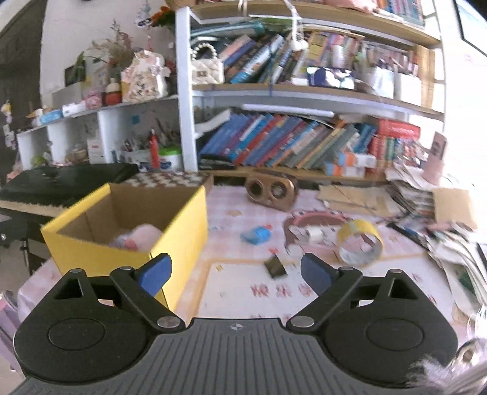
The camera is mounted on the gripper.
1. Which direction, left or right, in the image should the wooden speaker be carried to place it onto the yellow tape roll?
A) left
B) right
B) right
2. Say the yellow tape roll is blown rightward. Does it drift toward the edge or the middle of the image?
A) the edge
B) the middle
A) the edge
